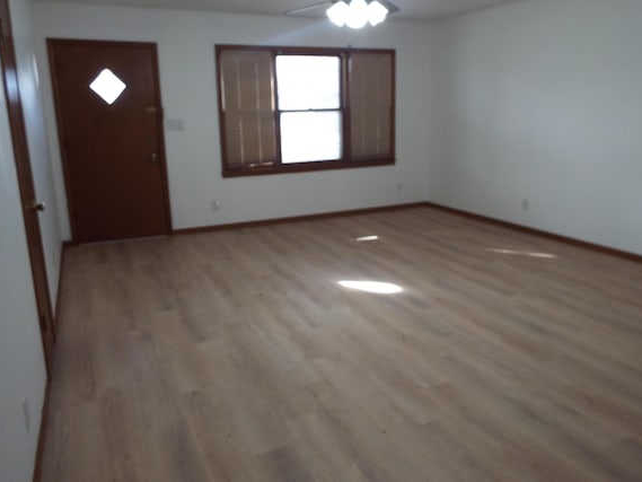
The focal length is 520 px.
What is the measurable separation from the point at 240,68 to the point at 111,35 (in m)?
1.40

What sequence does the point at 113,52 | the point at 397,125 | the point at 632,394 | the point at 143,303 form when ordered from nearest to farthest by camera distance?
1. the point at 632,394
2. the point at 143,303
3. the point at 113,52
4. the point at 397,125

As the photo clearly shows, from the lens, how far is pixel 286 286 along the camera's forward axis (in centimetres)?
433

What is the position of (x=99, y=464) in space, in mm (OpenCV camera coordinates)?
(-934, 943, 2193)

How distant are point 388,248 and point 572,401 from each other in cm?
294

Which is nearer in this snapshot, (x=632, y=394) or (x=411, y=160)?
(x=632, y=394)

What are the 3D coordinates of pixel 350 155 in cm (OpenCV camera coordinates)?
(39, -114, 687)

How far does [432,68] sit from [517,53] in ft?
5.17

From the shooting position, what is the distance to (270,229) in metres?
6.30

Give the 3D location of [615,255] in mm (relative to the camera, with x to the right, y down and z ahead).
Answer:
(2797, 139, 4917)

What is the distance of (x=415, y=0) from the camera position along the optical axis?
5.32 meters

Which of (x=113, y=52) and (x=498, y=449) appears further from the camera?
(x=113, y=52)

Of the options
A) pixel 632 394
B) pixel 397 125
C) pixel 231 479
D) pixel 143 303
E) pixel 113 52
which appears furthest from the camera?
pixel 397 125

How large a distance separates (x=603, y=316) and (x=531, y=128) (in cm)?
275

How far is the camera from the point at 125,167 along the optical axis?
572 cm

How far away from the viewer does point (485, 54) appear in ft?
20.0

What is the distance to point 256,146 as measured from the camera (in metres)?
6.28

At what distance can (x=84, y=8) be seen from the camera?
5.23m

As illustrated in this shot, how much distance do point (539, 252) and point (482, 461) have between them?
3.42 metres

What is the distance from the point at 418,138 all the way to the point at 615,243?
314 centimetres

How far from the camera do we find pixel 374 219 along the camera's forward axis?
267 inches

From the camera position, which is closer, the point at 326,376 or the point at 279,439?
the point at 279,439

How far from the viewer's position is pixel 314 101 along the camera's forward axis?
653cm
